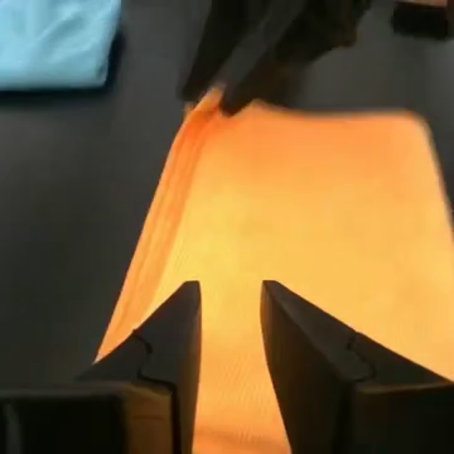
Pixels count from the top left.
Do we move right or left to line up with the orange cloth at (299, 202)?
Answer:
right
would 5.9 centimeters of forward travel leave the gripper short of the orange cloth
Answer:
yep
